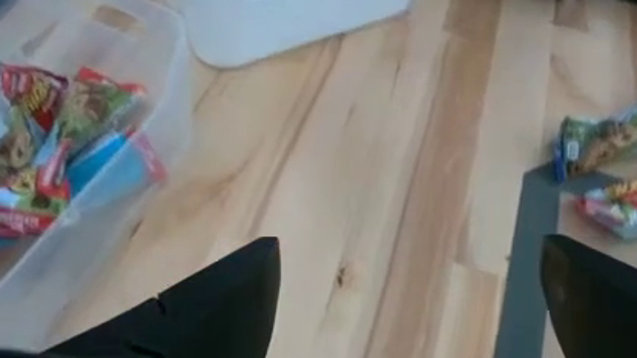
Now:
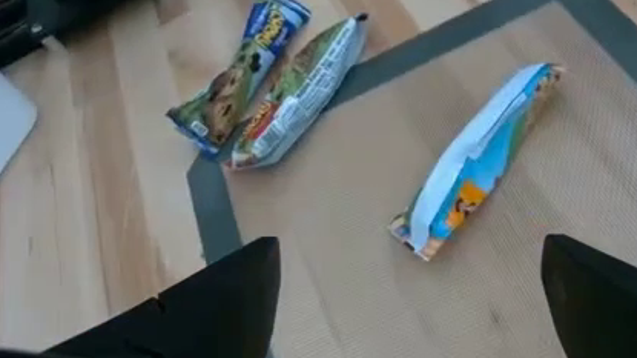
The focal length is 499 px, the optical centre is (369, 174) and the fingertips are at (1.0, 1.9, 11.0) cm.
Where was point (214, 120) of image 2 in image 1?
[589, 155]
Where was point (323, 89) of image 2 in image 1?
out of view
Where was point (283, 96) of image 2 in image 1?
out of view
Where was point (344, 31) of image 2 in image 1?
out of view
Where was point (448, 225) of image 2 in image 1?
out of view
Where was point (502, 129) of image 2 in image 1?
out of view
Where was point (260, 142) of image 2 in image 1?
out of view
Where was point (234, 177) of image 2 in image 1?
[571, 215]
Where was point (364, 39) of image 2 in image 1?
out of view
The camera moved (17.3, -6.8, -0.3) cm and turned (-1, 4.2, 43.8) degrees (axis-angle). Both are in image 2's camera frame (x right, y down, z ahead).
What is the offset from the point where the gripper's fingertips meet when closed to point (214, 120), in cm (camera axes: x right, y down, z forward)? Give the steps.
In image 1: (589, 155)
Lens distortion: small
Corrected for the turn = (589, 155) rotated by (1, -4.2, -43.8) degrees = (476, 17)
Parallax in x = 476 - 214 = 262 px
Pixels from centre = 476 - 369 = 107 px
Depth = (focal length · move right - pixels from centre · move ahead) / parallax = (499 · 17.3 - 107 · (-0.3)) / 262 = (8632.7 - (-32.1)) / 262 = 8664.8 / 262 = 33.1 cm
Right of the camera = (x - centre x) · depth / focal length = (214 - 369) · 33.1 / 499 = -10.3 cm
Down from the camera = (y - centre y) · depth / focal length = (120 - 174) · 33.1 / 499 = -3.6 cm
Offset = (right, down, depth) - fingertips = (-10.3, -3.6, 33.1) - (1.0, 1.9, 11.0) = (-11.3, -5.5, 22.1) cm
If I closed now, would that point be between the fingertips? no
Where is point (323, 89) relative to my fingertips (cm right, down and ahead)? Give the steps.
In image 1: out of view, so can't triangulate
Estimated depth ≈ 32.3 cm
Right of the camera = (x - centre x) · depth / focal length = (323 - 369) · 32.3 / 499 = -3.0 cm
Down from the camera = (y - centre y) · depth / focal length = (89 - 174) · 32.3 / 499 = -5.5 cm
Offset = (right, down, depth) - fingertips = (-3.0, -5.5, 32.3) - (1.0, 1.9, 11.0) = (-4.0, -7.4, 21.3) cm
If I closed now, would that point be between the fingertips? no
